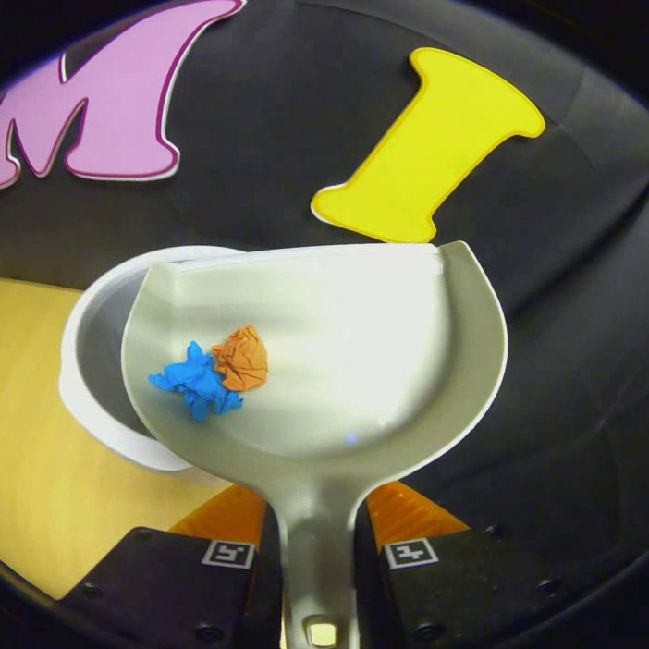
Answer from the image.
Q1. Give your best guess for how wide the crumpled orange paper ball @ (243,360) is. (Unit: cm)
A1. 3.1 centimetres

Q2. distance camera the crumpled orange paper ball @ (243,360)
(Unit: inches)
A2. 6.2 inches

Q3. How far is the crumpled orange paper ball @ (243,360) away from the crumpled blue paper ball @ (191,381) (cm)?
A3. 3.2 centimetres

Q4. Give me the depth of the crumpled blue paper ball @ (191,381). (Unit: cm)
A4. 15.1 centimetres

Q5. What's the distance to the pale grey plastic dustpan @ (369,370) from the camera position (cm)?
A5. 15.5 centimetres

